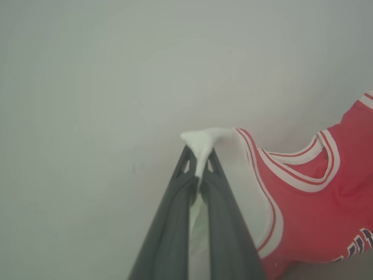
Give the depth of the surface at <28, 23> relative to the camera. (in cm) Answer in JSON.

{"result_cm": 21.8}

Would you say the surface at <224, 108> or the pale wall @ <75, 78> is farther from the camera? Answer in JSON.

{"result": "surface at <224, 108>"}

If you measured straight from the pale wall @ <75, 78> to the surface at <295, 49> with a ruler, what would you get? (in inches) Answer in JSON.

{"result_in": 13.3}

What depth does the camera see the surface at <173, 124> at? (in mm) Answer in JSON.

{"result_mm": 303}

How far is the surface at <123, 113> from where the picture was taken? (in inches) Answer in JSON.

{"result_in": 11.1}

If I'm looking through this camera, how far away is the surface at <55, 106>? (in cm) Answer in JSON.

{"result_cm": 25.9}

